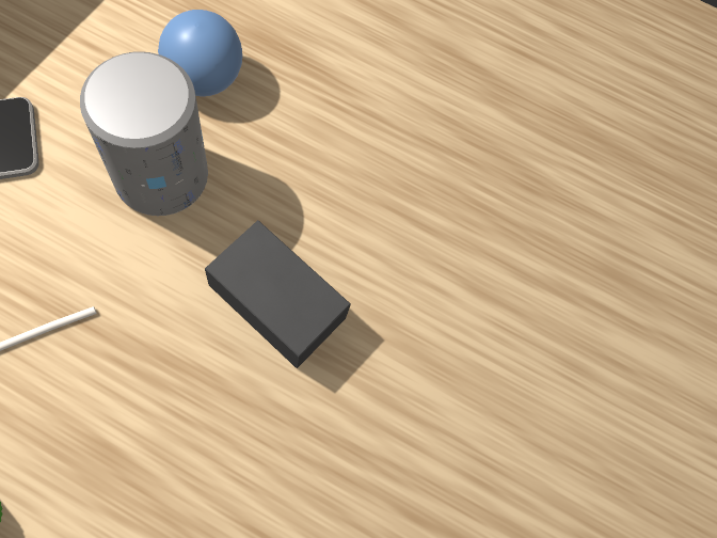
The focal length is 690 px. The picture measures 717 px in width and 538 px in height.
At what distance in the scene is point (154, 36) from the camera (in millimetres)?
588

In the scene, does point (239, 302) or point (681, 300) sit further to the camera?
point (681, 300)

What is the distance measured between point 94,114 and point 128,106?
2.2 cm

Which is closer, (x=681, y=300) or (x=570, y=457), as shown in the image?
(x=570, y=457)

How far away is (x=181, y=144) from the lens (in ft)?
1.487

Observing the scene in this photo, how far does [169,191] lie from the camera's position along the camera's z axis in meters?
0.494

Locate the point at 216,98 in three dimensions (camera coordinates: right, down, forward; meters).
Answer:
(-0.120, -0.143, 0.573)

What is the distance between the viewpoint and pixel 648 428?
0.518 m

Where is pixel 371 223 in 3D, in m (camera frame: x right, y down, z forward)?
(0.010, -0.036, 0.550)

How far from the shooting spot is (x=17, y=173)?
1.709 ft

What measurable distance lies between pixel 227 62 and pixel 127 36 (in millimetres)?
119

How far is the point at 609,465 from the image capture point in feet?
1.654

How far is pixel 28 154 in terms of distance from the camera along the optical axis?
526mm

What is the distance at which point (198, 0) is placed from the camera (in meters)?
0.607

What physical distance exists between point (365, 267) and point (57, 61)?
0.313 m

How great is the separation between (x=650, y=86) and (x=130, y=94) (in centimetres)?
45.6
